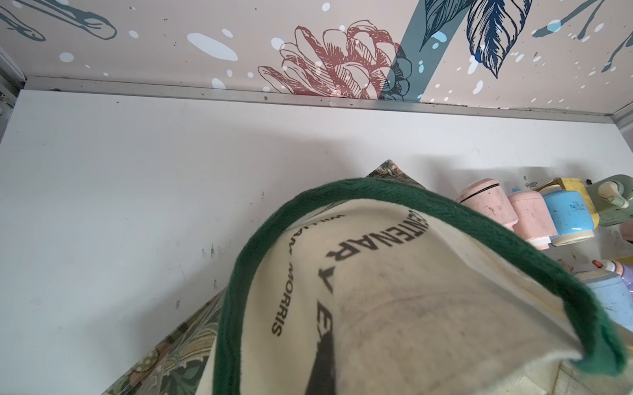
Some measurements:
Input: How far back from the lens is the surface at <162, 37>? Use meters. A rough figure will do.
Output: 0.37 meters
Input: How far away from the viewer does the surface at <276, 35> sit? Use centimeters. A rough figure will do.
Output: 38 centimeters
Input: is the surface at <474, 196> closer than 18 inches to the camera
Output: yes
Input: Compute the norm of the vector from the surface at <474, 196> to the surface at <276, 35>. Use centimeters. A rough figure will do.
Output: 34 centimeters
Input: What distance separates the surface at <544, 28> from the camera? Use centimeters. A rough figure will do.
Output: 40 centimeters
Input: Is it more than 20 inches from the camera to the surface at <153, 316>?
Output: no
